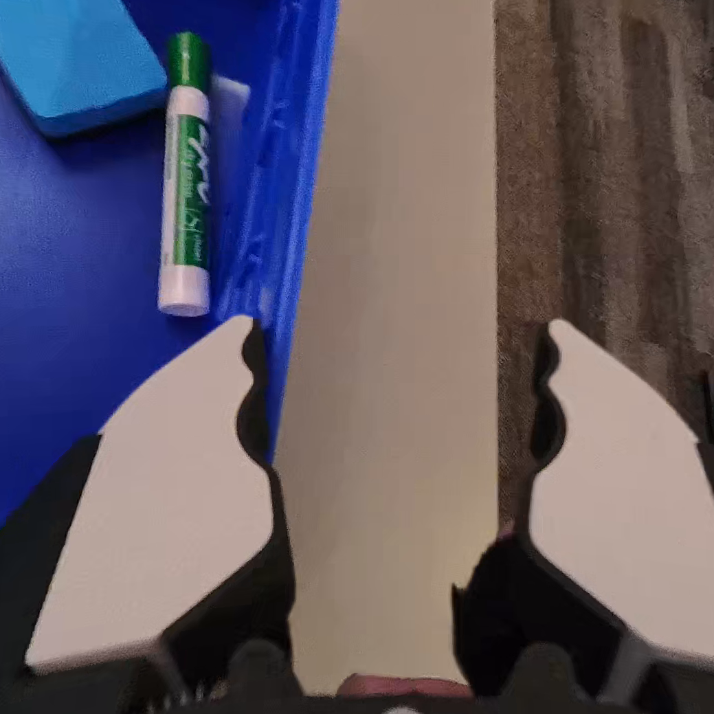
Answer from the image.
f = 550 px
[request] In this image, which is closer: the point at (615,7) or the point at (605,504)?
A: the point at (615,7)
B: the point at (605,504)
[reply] B
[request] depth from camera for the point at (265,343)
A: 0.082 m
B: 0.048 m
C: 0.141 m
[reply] C
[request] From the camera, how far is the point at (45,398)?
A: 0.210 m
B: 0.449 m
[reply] A
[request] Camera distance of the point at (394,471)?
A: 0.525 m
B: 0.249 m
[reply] B
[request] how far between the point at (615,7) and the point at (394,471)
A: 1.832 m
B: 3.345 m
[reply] A
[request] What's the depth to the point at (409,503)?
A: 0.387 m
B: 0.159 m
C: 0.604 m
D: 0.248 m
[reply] D
